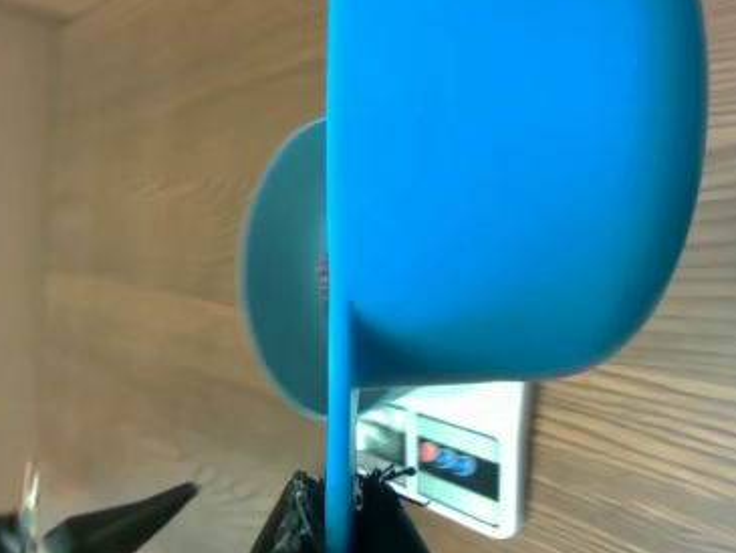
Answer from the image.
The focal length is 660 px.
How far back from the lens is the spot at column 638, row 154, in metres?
Approx. 0.08 m
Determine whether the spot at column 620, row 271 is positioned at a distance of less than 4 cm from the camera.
No
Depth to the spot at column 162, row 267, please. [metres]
Approx. 0.72 m
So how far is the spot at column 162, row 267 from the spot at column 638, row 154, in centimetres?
Approx. 69 cm
